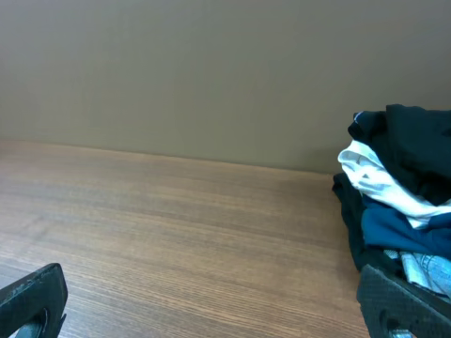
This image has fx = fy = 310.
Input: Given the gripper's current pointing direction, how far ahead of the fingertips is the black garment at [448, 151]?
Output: ~22.1 cm
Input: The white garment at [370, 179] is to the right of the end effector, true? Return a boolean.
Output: true
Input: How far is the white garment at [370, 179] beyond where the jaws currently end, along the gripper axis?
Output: ~26.6 cm
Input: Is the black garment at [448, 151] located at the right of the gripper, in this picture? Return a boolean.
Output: true
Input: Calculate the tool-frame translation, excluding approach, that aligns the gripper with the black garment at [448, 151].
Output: right by 23.6 cm, down by 4.3 cm
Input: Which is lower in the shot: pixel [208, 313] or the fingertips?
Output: pixel [208, 313]
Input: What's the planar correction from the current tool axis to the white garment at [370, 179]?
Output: right by 18.7 cm, down by 9.8 cm
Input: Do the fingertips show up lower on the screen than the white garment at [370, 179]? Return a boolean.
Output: true
